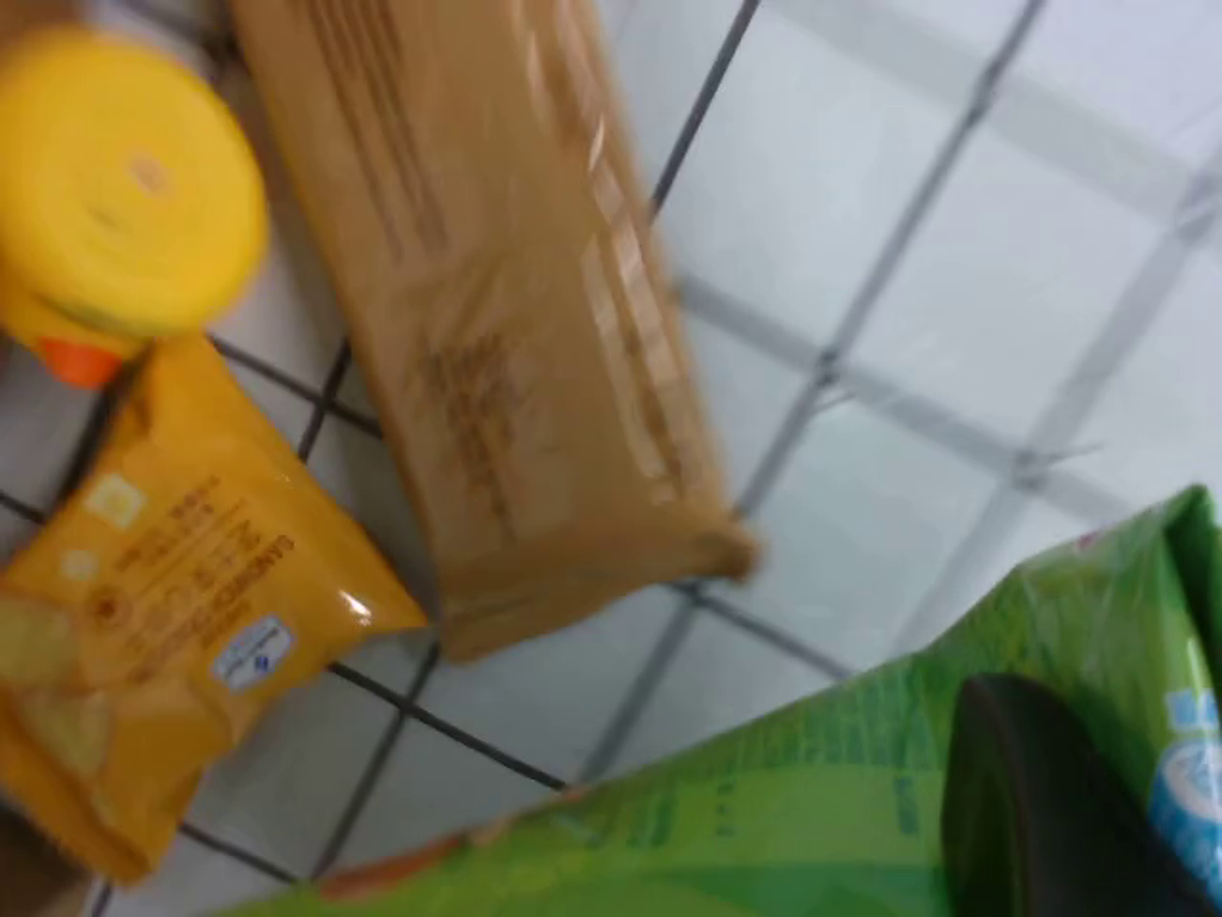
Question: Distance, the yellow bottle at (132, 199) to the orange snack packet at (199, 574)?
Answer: 2.6 inches

